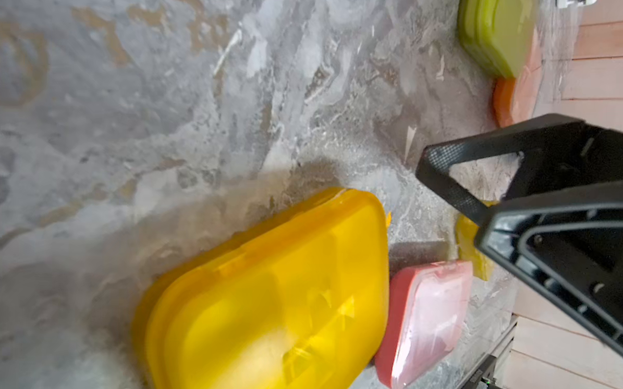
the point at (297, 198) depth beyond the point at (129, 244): 4.5 centimetres
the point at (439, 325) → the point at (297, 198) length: 13.4 centimetres
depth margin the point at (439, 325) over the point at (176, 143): 11.5 centimetres
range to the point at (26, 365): 7.1 centimetres
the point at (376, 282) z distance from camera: 13.8 centimetres
